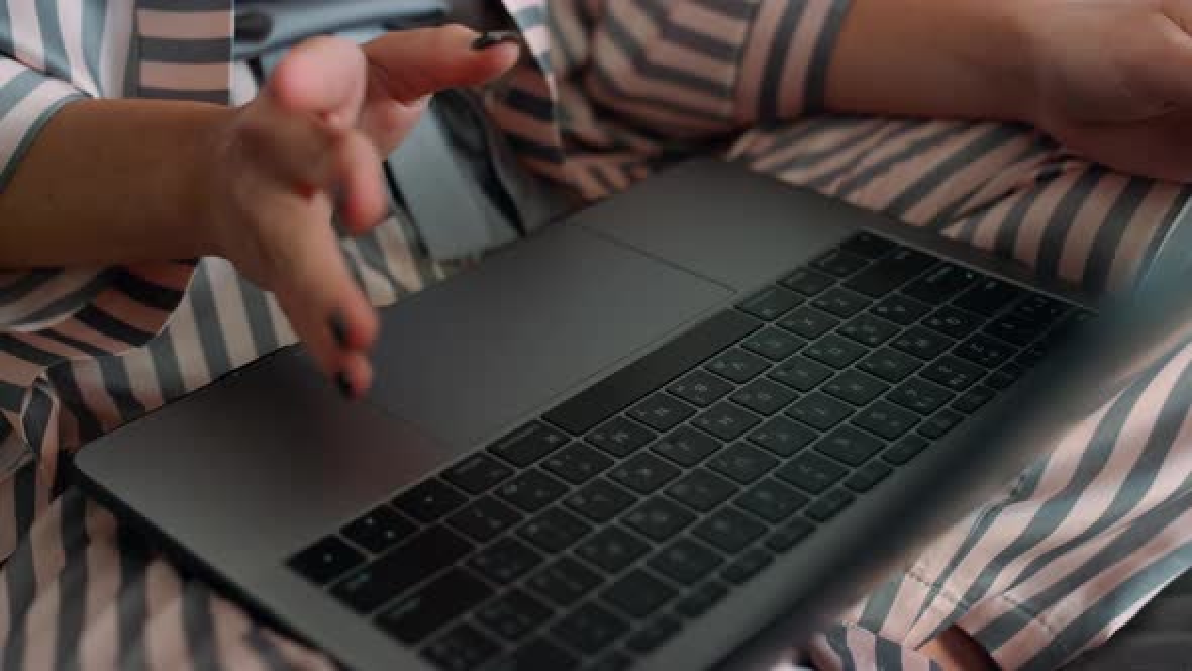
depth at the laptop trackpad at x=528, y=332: 0.82 metres
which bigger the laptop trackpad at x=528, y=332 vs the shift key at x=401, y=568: the laptop trackpad
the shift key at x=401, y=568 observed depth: 0.70 metres
